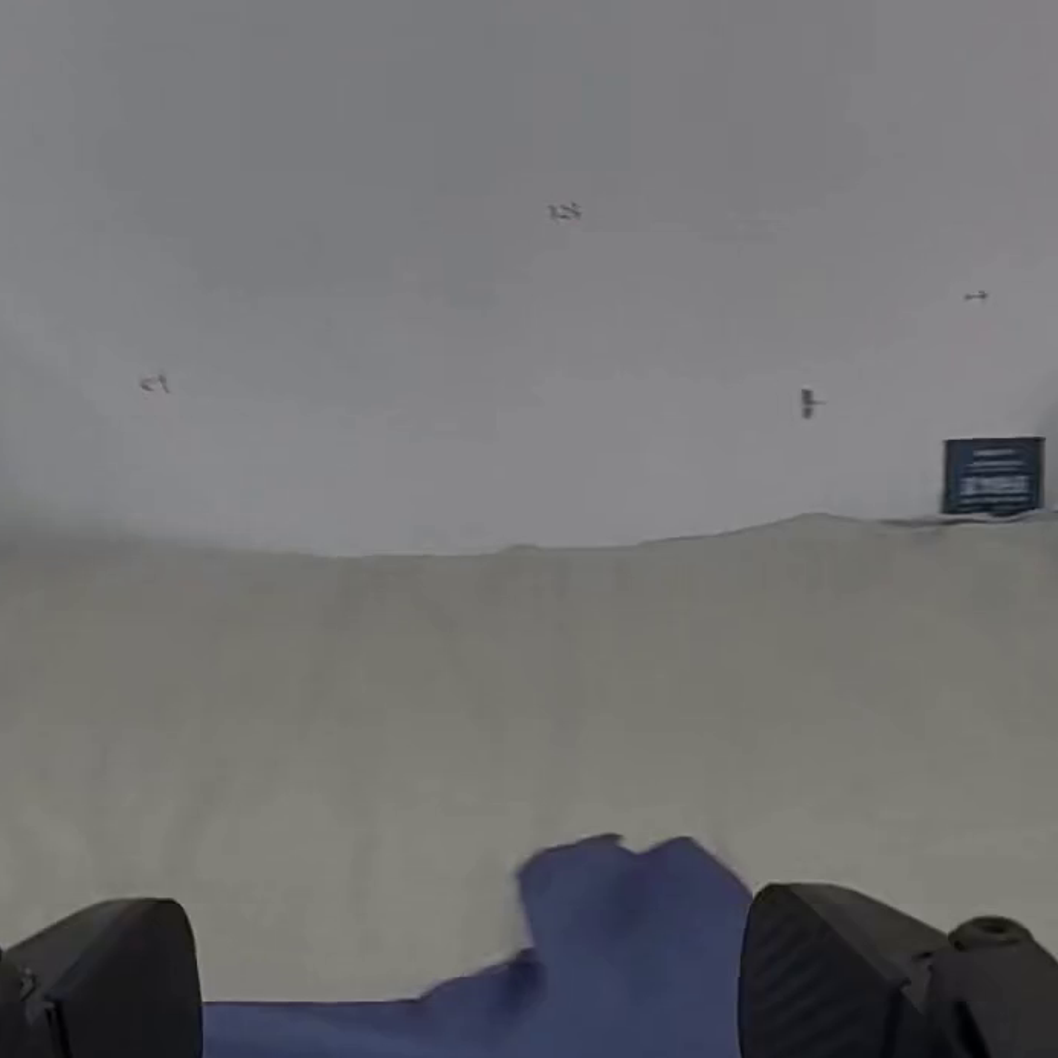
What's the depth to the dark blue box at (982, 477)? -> 118.9 centimeters
